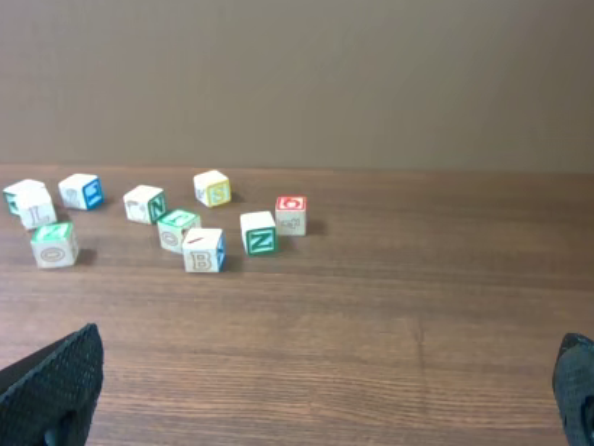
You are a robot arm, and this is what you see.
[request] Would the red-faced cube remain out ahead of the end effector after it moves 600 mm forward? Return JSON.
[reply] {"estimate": false}
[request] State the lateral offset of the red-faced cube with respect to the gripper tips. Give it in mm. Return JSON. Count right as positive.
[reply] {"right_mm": -38}
